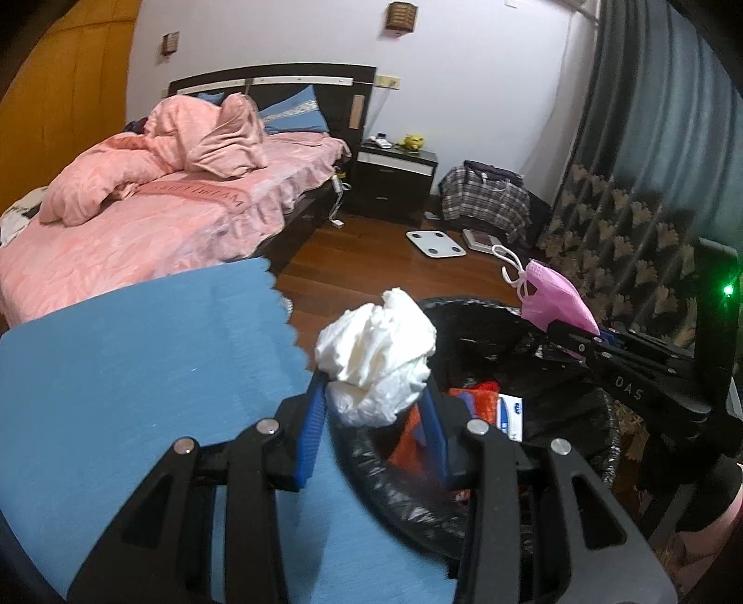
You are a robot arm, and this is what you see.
Does the crumpled white tissue wad stay within the width that fits between gripper fingers opened to 3 centimetres? Reply YES or NO. Answer: NO
Getting the crumpled white tissue wad to the black-lined trash bin @ (x=599, y=418) means moving it which way on screen, right or left? Answer: right
With the camera as the reference point, is the black-lined trash bin @ (x=599, y=418) farther or closer than the crumpled white tissue wad? Answer: farther
